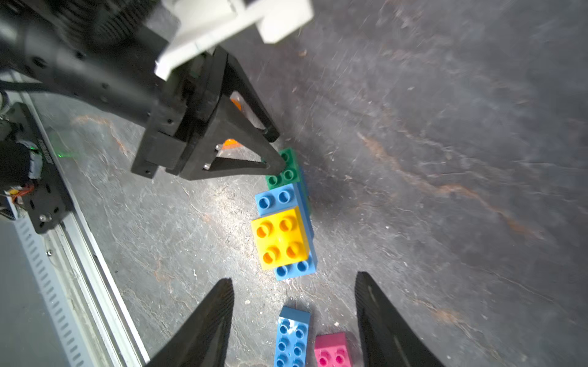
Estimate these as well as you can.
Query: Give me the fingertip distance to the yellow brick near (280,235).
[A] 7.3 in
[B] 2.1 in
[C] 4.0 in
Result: [B] 2.1 in
